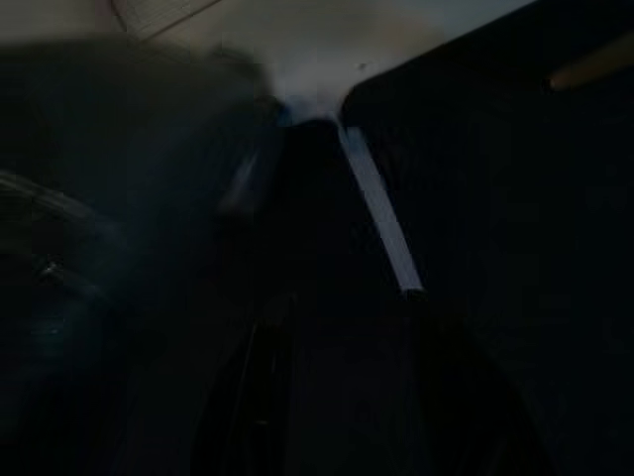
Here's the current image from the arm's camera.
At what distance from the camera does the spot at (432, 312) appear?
approx. 93 millimetres
